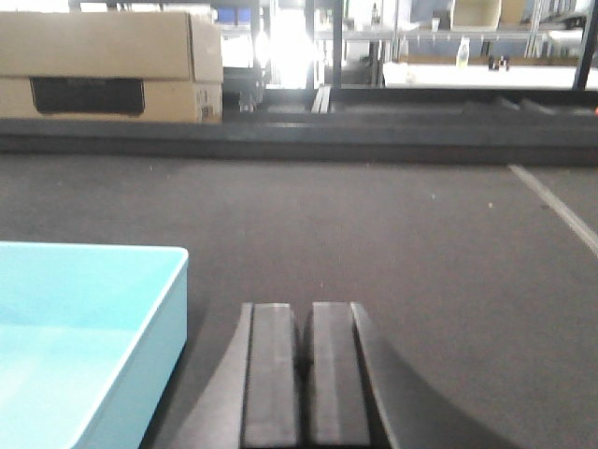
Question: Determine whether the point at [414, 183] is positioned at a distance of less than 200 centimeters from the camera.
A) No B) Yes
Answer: B) Yes

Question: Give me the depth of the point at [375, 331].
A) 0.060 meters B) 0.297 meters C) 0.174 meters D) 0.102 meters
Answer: D) 0.102 meters

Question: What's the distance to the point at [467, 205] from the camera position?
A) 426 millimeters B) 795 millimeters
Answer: B) 795 millimeters

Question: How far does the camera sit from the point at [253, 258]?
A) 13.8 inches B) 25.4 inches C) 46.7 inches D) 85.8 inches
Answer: B) 25.4 inches

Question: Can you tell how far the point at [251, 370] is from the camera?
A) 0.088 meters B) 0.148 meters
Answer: A) 0.088 meters

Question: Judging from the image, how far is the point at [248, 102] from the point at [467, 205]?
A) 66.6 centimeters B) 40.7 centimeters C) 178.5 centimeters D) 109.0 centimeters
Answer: D) 109.0 centimeters

